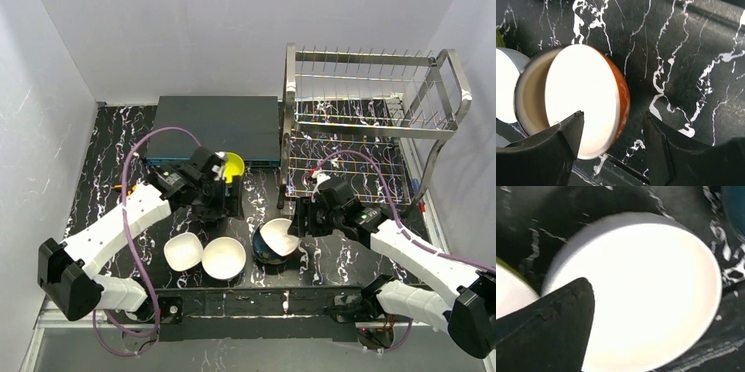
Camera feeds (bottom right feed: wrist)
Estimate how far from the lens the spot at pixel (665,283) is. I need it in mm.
About 273 millimeters.
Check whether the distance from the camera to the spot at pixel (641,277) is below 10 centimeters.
no
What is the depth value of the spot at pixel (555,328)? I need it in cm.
I'd estimate 11.6 centimeters.
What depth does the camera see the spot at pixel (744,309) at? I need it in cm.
About 37.8 centimeters.
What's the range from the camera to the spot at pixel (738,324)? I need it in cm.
Roughly 38.7 centimeters.
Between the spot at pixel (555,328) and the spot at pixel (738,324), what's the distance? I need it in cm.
About 30.5 centimeters.
